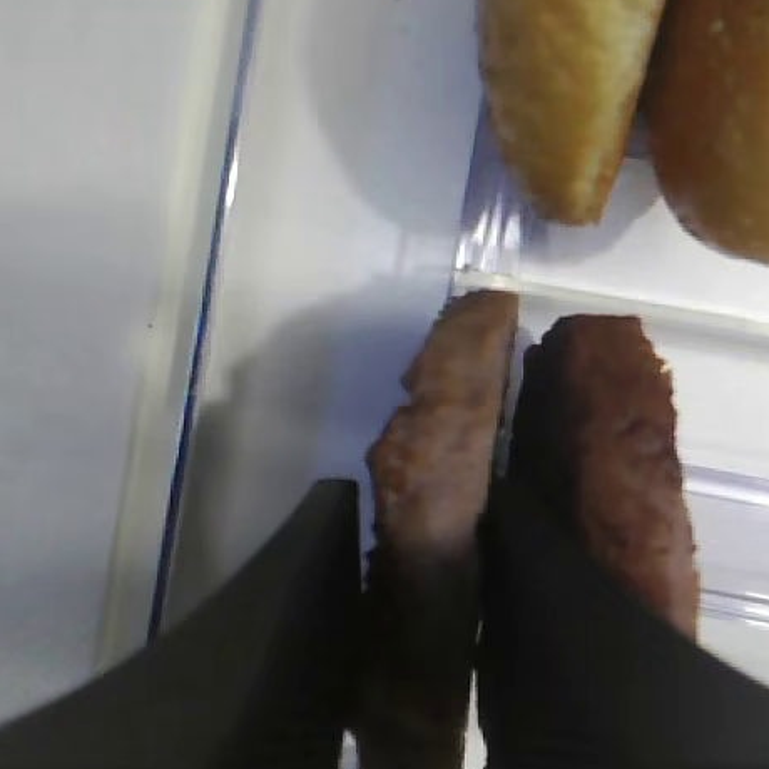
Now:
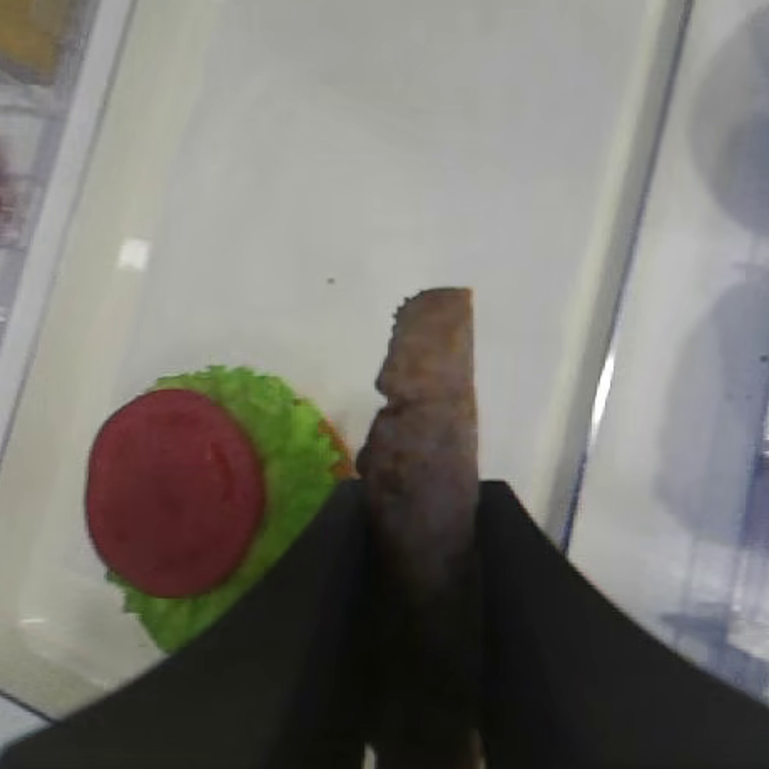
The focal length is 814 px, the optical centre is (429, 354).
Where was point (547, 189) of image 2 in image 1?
[85, 144]
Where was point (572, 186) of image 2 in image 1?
[125, 140]
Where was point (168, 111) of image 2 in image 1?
out of view
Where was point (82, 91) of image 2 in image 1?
out of view
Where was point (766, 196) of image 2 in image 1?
[414, 170]
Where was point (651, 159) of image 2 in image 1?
[246, 101]
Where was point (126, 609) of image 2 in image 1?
out of view
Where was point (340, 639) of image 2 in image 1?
on the gripper
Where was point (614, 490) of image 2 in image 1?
hidden
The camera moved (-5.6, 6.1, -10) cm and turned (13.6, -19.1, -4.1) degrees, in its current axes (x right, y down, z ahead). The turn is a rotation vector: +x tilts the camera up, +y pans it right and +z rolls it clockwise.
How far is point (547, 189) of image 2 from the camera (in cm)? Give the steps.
Match in image 1: (85, 144)
Lens distortion: small
Without the rotation = (85, 144) rotated by (-13.6, 19.1, 4.1) degrees = (389, 339)
Parallax in x = 389 - 547 = -158 px
Pixels from centre = 389 - 429 = -40 px
Depth = (focal length * move right - pixels from centre * move ahead) / parallax = (814 * (-5.6) - (-40) * (-10)) / (-158) = (-4558.4 - 400) / (-158) = -4958.4 / (-158) = 31.4 cm
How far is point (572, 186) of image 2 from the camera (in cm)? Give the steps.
Match in image 1: (125, 140)
Lens distortion: small
Without the rotation = (125, 140) rotated by (-13.6, 19.1, 4.1) degrees = (423, 336)
Parallax in y = 336 - 186 = 150 px
Pixels from centre = 336 - 354 = -18 px
Depth = (focal length * move down - pixels from centre * move ahead) / parallax = (814 * 6.1 - (-18) * (-10)) / 150 = (4965.4 - 180) / 150 = 4785.4 / 150 = 31.9 cm
